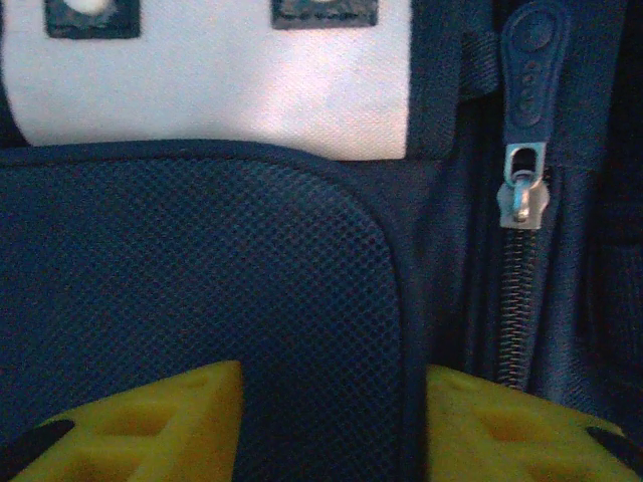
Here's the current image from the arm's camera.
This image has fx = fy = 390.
Of the two, the surface at (244, 214) and the surface at (493, 415), which is closest to the camera?
Answer:
surface at (493, 415)
What's the depth of the surface at (226, 24) in this frame? Report lengths in cm. Leave out the unit.
Answer:
9.3
What is the distance between the camera and the surface at (334, 111)? Report lengths in cm. Leave out the unit.
Answer:
9.3
Is the surface at (106, 409) or is the surface at (388, 259) the farther one from the camera?
Answer:
surface at (388, 259)
Kindly provide the distance between the surface at (106, 409) and the surface at (226, 24). Report lengths in cm. Leave out the unit.
Answer:
8.6
How far are the surface at (493, 415) and the surface at (334, 111) from each other? Report lengths in cm. Leave out the unit.
Answer:
7.2
Please compute the straight-line distance between the surface at (226, 347) and the surface at (244, 214). Report lengths in cm. Leave out the unit.
Answer:
3.3
Is the surface at (226, 347) nearer than 24 cm to the camera or not?
Answer:
yes
